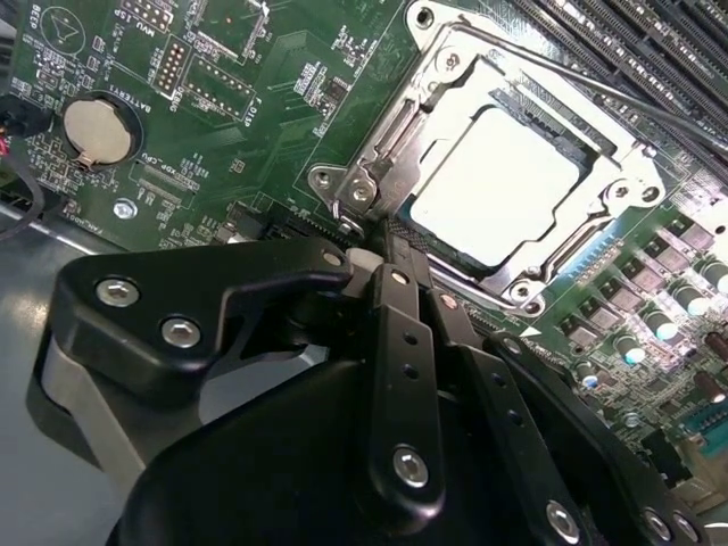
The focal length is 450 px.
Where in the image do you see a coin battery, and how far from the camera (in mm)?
(97, 127), 137 mm

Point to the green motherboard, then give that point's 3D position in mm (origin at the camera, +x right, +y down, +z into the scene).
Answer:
[228,137], at (-43, -43, 144)

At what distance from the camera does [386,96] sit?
0.137 meters

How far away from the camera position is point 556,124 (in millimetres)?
137

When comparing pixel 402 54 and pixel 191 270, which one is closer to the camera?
pixel 191 270

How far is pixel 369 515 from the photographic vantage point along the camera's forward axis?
2.41 inches

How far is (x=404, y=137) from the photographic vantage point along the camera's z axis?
0.137m

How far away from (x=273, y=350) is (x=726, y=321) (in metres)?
0.180

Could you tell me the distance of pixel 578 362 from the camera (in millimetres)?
190

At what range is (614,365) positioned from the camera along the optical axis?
0.191 meters

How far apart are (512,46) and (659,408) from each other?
0.577 ft

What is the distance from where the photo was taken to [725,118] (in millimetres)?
136

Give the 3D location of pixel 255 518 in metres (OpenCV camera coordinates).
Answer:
(-0.013, 0.031, 0.056)

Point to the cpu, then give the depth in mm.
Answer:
(495, 188), 143 mm

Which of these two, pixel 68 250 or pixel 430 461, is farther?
pixel 68 250

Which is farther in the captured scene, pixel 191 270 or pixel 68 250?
pixel 68 250

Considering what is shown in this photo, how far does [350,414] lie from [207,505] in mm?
30

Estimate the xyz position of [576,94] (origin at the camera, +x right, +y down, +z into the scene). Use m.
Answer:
(0.064, -0.052, 0.134)

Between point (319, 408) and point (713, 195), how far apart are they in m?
0.154

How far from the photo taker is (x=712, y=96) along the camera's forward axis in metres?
0.133
